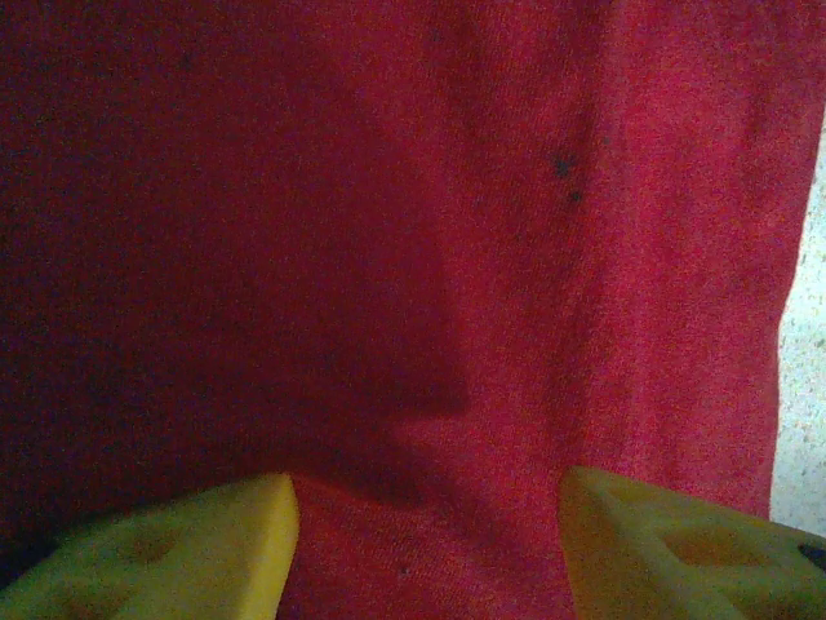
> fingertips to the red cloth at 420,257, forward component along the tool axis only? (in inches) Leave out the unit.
1.0
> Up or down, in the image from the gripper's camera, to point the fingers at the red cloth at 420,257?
up
